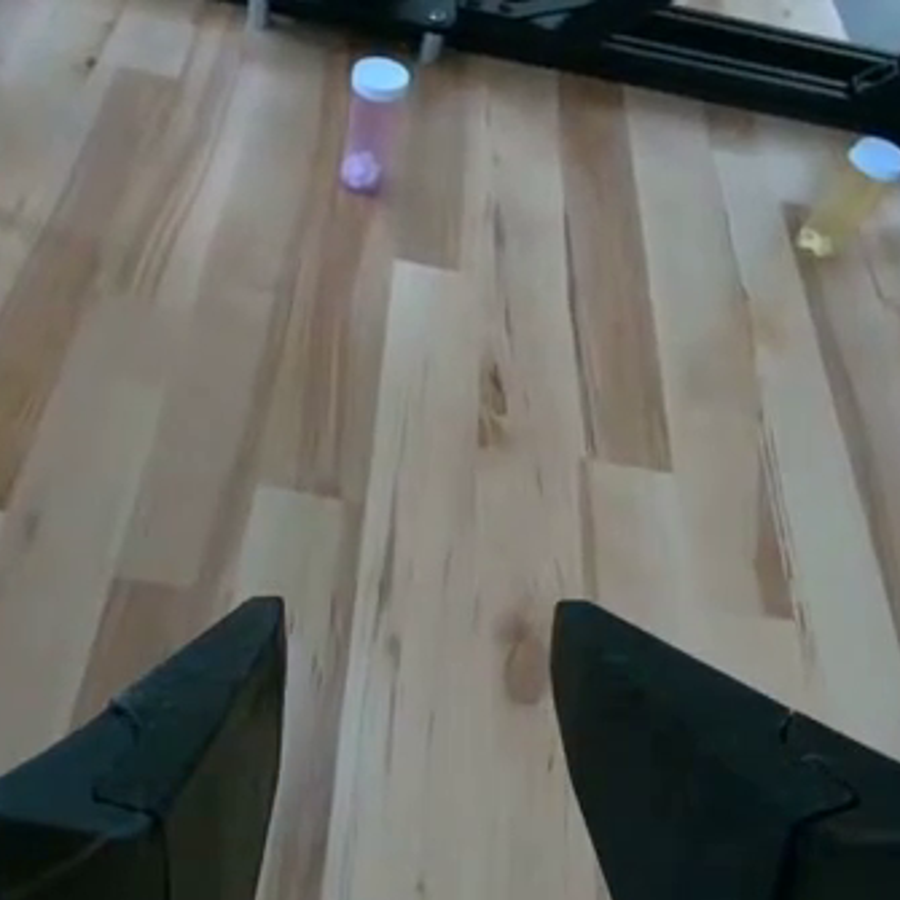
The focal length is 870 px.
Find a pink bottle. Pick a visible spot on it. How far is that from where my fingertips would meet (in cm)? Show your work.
Where the fingertips would meet: pixel (435, 643), depth ~ 11.0 cm
Pink bottle: pixel (382, 76), depth ~ 40.5 cm
Ahead = object depth - fingertip depth = 40.5 - 11.0 = 29.5 cm
Right of the fingertips ~ 0.3 cm
Down from the fingertips ~ -21.3 cm
Distance = sqrt(ahead**2 + right**2 + down**2) = sqrt(29.5**2 + 0.3**2 + (-21.3)**2) = 36.4 cm
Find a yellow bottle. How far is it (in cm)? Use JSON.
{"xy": [877, 162], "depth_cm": 43.2}
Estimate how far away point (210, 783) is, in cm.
6.6
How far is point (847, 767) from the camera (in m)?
0.065
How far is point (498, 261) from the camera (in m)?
0.435
